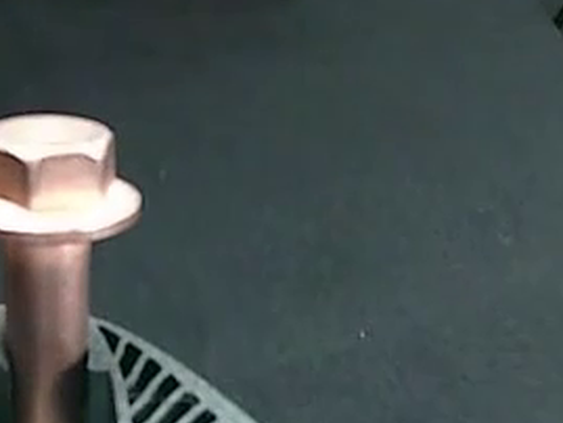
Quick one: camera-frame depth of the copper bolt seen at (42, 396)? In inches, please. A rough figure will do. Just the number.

4

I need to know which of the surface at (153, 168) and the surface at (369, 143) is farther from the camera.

surface at (369, 143)

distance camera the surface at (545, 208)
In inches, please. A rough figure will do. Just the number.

21

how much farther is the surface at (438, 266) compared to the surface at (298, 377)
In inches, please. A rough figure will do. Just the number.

3

